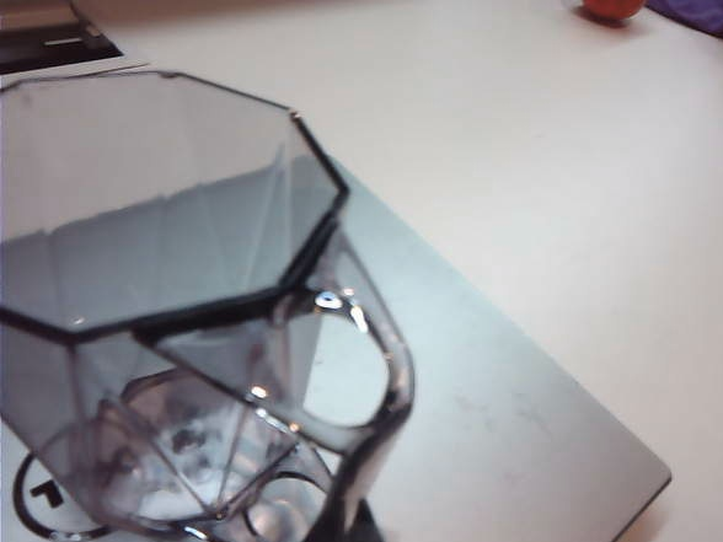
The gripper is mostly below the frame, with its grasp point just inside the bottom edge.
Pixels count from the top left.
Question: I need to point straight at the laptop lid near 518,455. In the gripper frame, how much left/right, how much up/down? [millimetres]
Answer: right by 49, down by 67

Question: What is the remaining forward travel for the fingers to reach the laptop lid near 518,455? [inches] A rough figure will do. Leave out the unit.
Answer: 3

